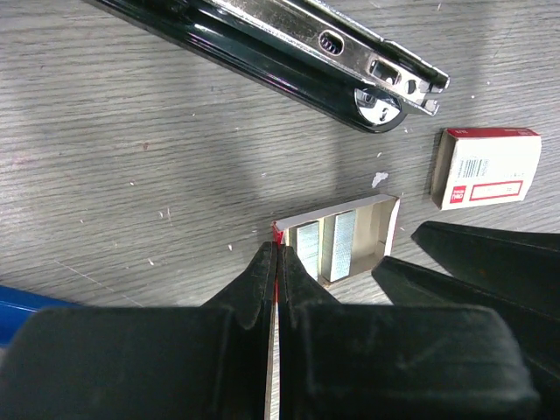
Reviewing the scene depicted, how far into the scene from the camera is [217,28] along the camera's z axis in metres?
0.112

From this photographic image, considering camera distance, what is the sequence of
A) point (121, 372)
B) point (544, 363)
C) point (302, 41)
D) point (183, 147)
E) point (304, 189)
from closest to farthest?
point (121, 372) → point (544, 363) → point (302, 41) → point (183, 147) → point (304, 189)

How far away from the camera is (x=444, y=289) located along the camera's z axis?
0.384 ft

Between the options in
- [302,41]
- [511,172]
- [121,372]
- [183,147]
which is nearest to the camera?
[121,372]

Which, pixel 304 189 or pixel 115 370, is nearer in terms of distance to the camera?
pixel 115 370

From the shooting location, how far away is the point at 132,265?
0.472ft

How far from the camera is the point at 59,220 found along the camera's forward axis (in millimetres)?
127

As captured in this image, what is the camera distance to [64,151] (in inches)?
4.73

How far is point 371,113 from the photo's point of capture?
15.1 cm

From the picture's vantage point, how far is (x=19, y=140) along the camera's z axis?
0.114m

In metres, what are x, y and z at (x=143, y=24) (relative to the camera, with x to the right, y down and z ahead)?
(-0.045, -0.062, 0.113)

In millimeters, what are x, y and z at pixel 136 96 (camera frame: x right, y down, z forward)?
(-51, -41, 123)

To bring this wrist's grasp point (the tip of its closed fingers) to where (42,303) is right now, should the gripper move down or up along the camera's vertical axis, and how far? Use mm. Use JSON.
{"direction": "down", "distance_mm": 19}

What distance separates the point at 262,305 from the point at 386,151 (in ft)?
0.392

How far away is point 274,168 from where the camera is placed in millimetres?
153

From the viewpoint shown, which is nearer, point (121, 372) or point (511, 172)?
point (121, 372)

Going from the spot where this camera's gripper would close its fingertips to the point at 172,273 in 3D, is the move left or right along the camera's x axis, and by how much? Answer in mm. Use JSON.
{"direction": "left", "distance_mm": 45}

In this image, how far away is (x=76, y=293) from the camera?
0.139m

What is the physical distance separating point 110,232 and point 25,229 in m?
0.028

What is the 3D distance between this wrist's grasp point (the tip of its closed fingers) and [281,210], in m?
0.021

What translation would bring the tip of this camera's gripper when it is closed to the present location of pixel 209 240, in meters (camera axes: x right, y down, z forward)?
(-0.029, -0.004, 0.004)

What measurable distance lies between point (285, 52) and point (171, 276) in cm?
10.4

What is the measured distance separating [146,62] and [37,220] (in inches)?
2.75

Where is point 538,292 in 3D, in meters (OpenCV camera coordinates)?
(0.094, 0.030, 0.124)

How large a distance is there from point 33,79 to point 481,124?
209 millimetres

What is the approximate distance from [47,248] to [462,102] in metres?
0.205
